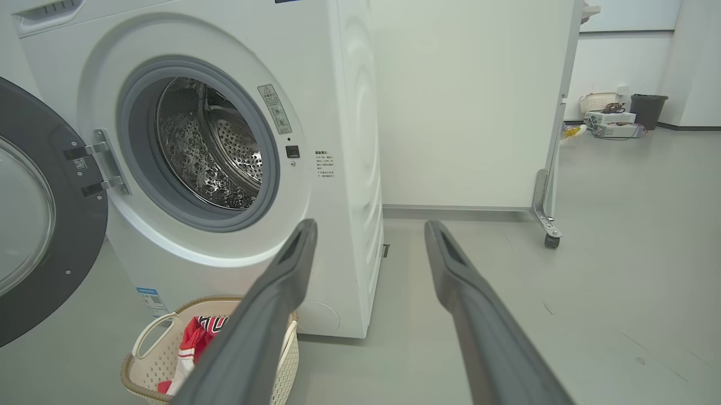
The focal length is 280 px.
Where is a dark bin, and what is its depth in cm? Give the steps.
Position in the image: (647, 107)
Endpoints: (630, 110), (660, 113)
Apparent size = √((660 - 630)² + (113 - 110)²) = 30 px
True size ≈ 21.7 cm
Depth = focal length · true size / apparent size = 280 · 21.7 / 30 = 202.5 cm
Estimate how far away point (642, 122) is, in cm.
211.8
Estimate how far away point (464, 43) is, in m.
0.793
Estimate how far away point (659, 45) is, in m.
2.074
